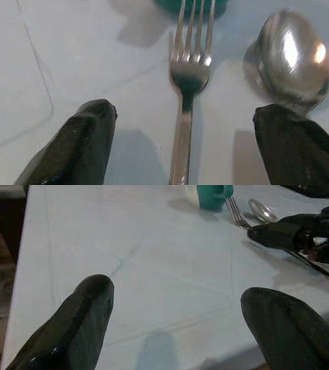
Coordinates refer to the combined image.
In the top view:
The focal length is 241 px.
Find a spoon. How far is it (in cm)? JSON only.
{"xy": [290, 61], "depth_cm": 12.5}
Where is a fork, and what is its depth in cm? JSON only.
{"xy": [188, 79], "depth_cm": 13.6}
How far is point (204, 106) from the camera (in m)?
0.13
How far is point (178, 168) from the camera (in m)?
0.10
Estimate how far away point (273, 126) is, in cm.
8.6
